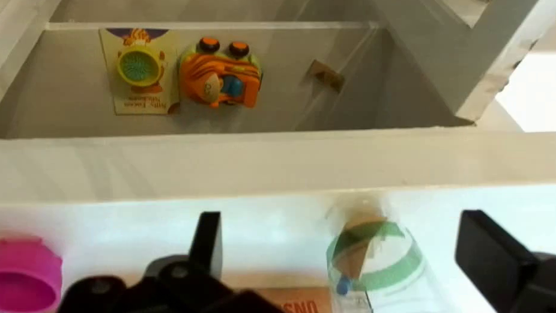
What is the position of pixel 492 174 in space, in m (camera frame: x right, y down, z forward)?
(0.163, 0.014, 0.342)

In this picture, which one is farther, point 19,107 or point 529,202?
point 19,107

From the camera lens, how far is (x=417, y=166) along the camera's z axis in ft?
1.119

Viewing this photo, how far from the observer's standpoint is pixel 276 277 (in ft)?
1.260

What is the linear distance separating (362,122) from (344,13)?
1.016 feet

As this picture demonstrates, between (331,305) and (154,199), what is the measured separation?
191 mm

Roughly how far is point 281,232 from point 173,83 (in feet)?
1.323

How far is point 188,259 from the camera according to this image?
4.71 inches

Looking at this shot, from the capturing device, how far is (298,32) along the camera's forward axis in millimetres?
646

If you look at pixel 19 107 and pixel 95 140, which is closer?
pixel 95 140

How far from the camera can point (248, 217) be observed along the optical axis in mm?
323

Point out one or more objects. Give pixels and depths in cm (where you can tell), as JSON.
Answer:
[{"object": "pink cup", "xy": [17, 279]}, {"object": "orange toy", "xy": [221, 76], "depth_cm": 63.4}]

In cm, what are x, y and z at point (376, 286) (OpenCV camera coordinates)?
(6.6, 8.7, 29.7)

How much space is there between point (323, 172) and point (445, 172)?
0.307 feet

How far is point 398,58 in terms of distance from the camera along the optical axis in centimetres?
57.0

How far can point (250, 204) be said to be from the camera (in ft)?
1.030

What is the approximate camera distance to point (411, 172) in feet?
1.103

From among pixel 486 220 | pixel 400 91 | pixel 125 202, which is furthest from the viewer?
pixel 400 91
